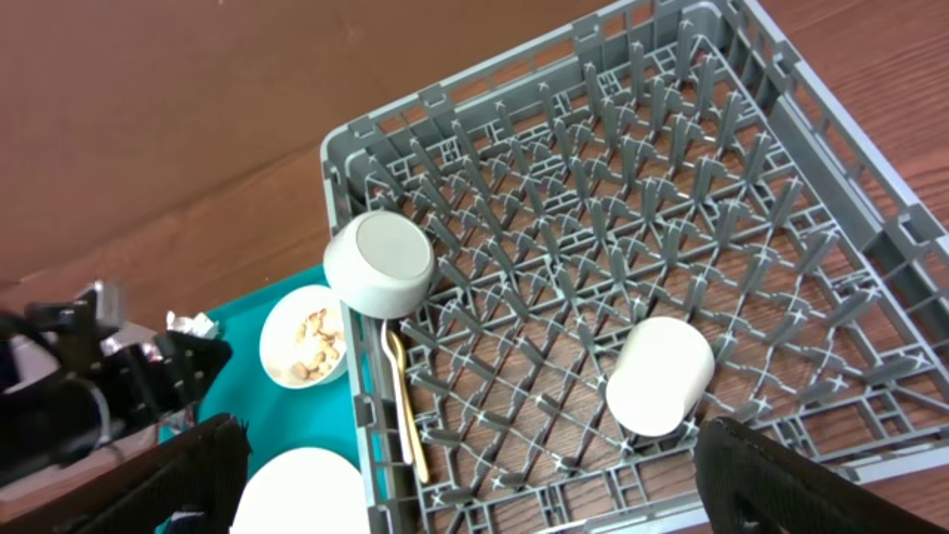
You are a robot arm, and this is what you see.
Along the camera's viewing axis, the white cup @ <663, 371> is 35 cm out.
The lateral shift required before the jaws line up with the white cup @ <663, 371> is 14 cm right.
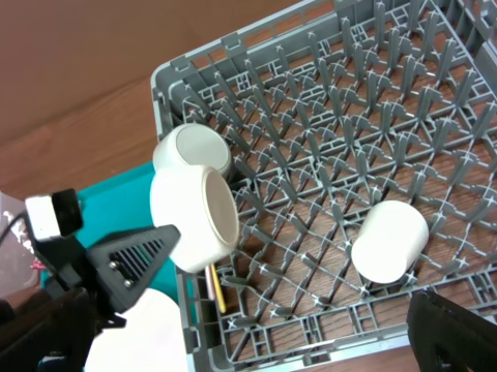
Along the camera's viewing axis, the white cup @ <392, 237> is 35 cm out.
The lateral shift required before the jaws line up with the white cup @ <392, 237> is 15 cm right.
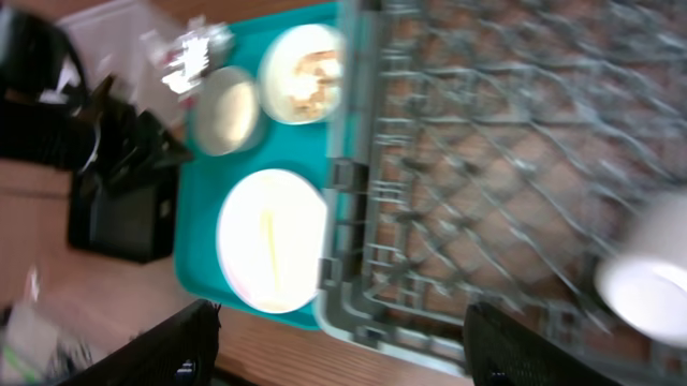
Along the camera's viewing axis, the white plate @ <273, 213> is 47 cm out.
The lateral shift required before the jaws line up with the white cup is 18 cm right.
